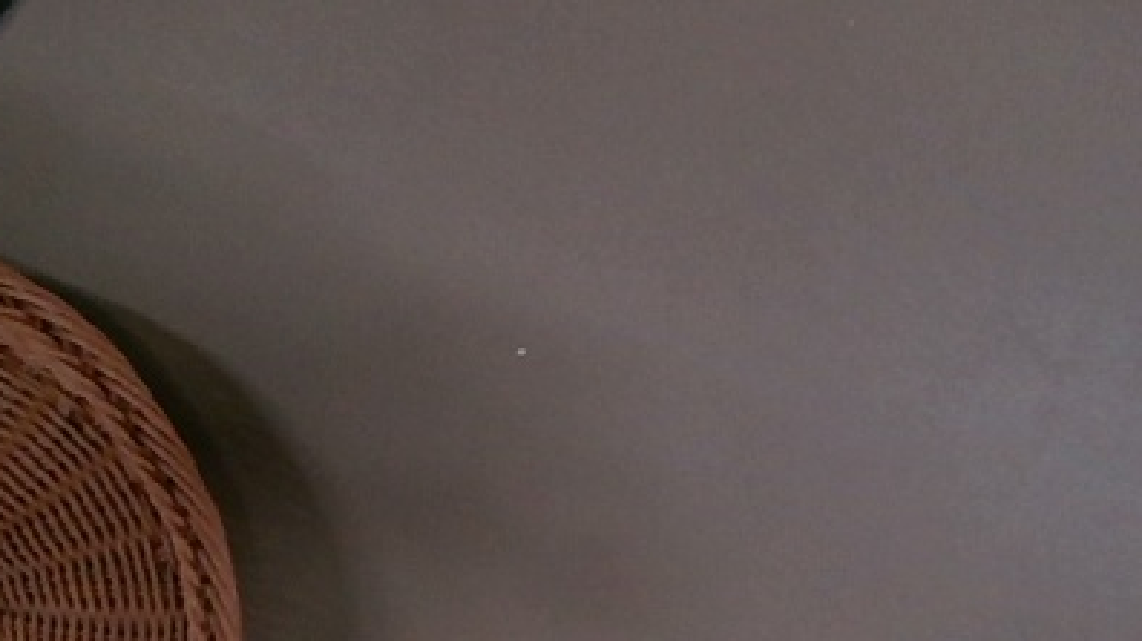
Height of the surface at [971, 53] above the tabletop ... 0.00 metres
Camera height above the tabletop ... 0.42 metres
